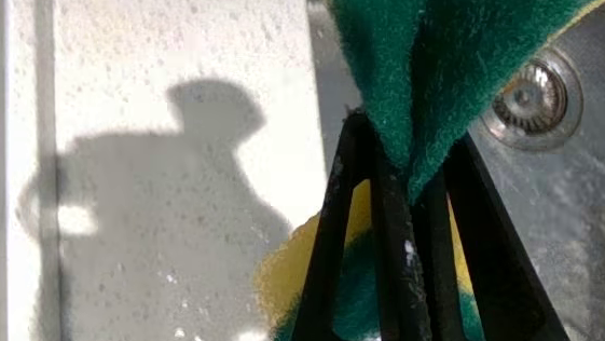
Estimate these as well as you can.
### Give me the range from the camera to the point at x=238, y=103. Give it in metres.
0.397

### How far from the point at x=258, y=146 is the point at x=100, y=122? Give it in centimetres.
8.4

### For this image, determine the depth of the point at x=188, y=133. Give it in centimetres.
38.9

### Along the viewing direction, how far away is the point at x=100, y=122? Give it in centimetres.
38.1

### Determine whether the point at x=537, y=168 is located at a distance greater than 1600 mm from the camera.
Nope

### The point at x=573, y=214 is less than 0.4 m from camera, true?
Nope

